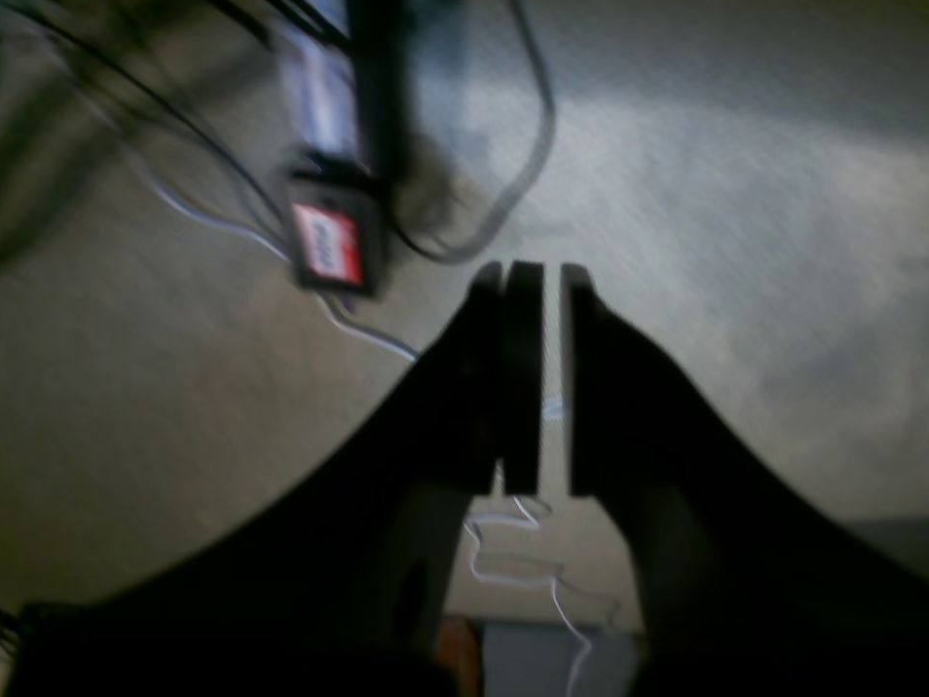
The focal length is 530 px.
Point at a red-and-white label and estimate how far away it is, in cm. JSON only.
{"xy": [328, 227], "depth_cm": 55.3}
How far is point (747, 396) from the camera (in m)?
0.86
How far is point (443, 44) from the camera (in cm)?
53.0
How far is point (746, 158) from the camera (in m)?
0.61
